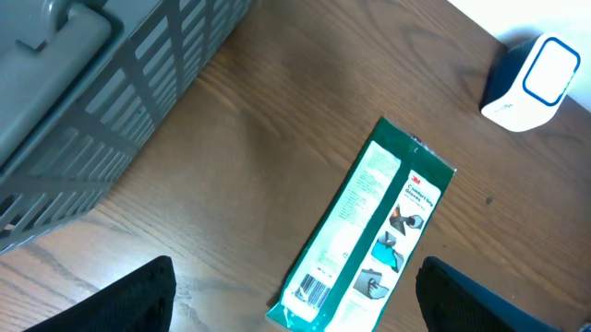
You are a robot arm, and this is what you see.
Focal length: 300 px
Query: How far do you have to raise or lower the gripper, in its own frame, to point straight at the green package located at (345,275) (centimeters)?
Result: Down by 21.4 centimeters.
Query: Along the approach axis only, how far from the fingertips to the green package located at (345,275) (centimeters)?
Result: 20.5 centimeters.
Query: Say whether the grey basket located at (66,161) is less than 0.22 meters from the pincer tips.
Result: Yes.
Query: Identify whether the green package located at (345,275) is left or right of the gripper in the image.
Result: Right.
